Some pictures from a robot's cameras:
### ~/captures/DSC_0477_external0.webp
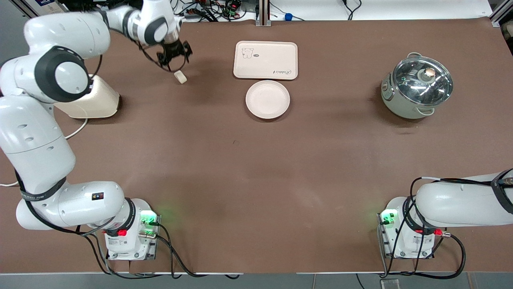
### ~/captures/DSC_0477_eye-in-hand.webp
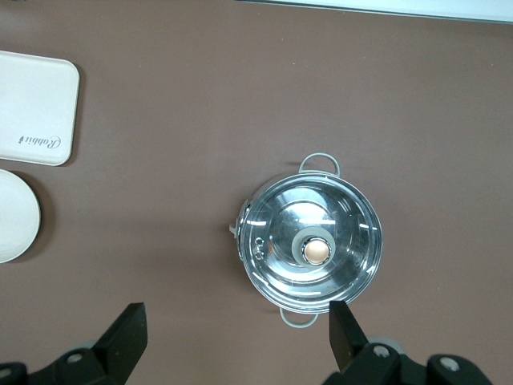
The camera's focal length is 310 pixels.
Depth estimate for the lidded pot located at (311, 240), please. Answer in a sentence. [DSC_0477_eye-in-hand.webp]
The depth is 485 millimetres.

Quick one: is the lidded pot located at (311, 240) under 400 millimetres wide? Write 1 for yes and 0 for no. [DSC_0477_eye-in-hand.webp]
1

